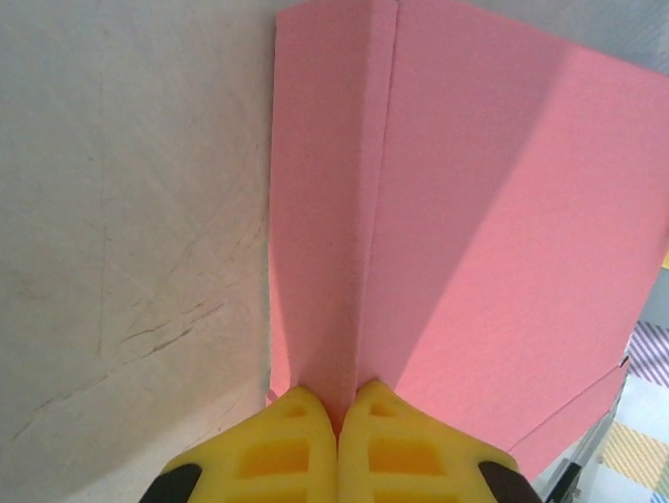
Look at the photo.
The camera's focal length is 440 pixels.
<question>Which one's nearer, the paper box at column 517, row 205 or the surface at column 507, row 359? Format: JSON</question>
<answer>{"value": "paper box at column 517, row 205"}</answer>
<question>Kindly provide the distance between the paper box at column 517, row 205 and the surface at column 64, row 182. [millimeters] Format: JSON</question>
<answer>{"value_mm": 100}</answer>
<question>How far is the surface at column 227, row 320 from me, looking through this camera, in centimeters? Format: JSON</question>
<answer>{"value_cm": 9.3}</answer>
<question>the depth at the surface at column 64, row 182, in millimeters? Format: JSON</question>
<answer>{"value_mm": 64}</answer>
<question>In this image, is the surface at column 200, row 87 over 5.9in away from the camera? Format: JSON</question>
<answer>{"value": false}</answer>
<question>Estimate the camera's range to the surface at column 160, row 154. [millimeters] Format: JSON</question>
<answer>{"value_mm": 73}</answer>
